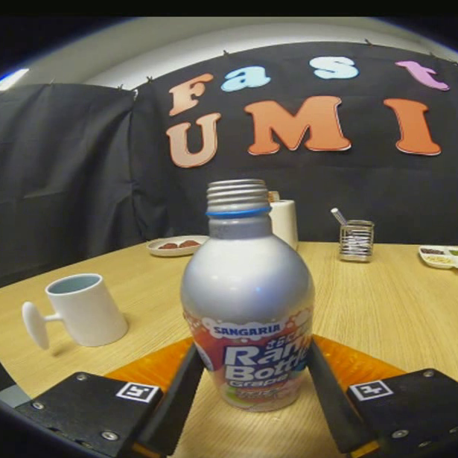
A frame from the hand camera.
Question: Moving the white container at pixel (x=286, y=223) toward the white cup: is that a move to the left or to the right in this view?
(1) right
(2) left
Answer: (2)

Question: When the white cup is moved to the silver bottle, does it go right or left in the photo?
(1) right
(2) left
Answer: (1)

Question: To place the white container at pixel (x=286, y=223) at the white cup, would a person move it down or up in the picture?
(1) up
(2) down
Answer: (2)

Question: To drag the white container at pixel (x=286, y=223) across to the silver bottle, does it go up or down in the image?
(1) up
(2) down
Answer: (2)

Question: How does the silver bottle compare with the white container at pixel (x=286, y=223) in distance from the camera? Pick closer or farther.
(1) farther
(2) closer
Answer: (2)

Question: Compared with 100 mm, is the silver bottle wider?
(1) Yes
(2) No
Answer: (2)

